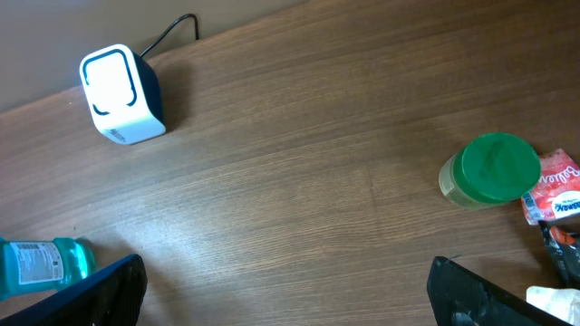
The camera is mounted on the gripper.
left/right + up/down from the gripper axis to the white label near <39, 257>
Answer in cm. Left: 32.1 centimetres, then down: 19.6 centimetres.
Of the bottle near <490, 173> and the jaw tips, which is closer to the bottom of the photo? The jaw tips.
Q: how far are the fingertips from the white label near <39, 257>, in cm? 43.4 centimetres.
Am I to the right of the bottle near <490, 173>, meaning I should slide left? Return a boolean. False
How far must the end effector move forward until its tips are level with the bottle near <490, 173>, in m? 0.174 metres.
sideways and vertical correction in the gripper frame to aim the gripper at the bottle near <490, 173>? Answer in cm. Right: 19.0 centimetres, then down: 5.2 centimetres.
